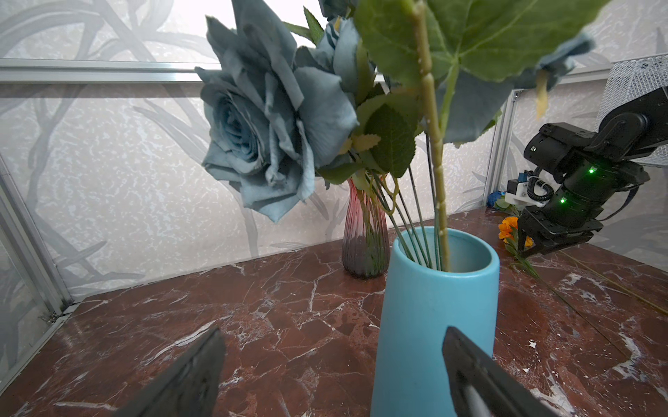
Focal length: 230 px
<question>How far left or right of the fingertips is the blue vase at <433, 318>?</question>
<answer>6.3 centimetres to the right</answer>
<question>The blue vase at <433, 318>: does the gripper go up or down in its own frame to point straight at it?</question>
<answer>down</answer>
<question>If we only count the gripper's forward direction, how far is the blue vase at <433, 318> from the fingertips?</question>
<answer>roughly 3.9 centimetres</answer>
